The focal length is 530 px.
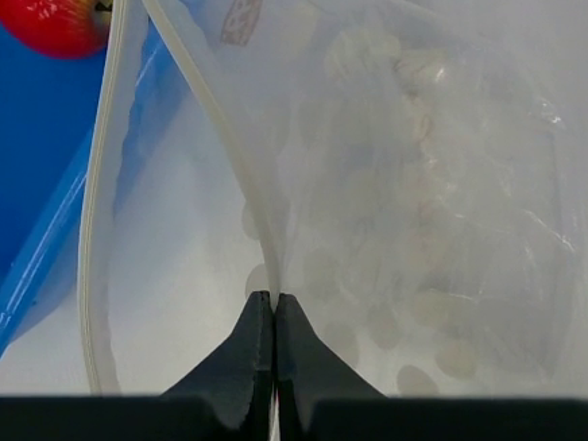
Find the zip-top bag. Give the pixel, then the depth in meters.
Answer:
(410, 178), 0.346 meters

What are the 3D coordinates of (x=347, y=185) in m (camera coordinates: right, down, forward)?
(0.035, -0.023, 0.350)

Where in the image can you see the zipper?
[93, 178]

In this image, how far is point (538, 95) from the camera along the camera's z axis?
0.33 m

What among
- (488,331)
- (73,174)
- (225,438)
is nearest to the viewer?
(225,438)

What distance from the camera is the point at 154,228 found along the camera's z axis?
37.5 centimetres

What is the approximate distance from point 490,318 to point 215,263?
0.618ft

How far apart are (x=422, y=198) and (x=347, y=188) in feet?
0.16

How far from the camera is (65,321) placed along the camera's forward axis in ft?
1.29

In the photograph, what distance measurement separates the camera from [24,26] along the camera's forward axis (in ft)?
1.01

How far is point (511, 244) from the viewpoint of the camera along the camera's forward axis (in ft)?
1.11

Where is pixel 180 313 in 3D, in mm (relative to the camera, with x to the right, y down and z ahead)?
(-82, 67, 377)

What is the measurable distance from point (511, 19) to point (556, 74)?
0.142ft

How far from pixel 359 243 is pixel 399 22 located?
5.62 inches

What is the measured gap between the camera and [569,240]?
1.089 feet

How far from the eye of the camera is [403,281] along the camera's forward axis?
350 mm

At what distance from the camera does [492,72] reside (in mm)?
331

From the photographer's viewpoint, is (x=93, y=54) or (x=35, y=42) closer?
(x=35, y=42)

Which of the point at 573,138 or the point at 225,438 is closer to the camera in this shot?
the point at 225,438
